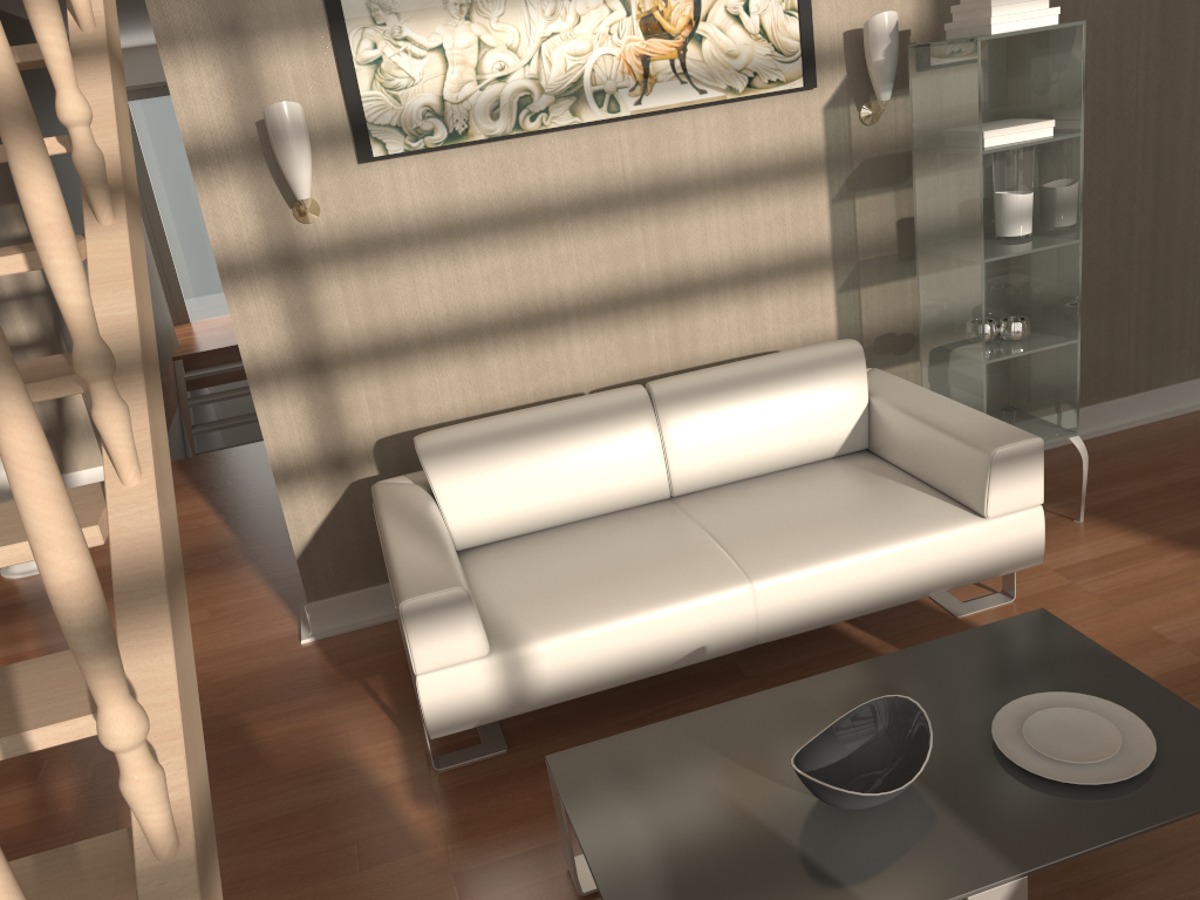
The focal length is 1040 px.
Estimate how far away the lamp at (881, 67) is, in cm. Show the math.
Endpoints: (881, 12), (877, 121)
True span ≈ 36.3 cm
Span in the image = √((881 - 877)² + (121 - 12)²) = 109 px
Distance from the camera = focal length · true span / span in the image = 1040 · 36.3 / 109 = 346.3 cm
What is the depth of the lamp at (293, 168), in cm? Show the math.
Endpoints: (281, 101), (308, 223)
True span ≈ 36.8 cm
Span in the image = √((308 - 281)² + (223 - 101)²) = 125 px
Distance from the camera = focal length · true span / span in the image = 1040 · 36.8 / 125 = 306.2 cm
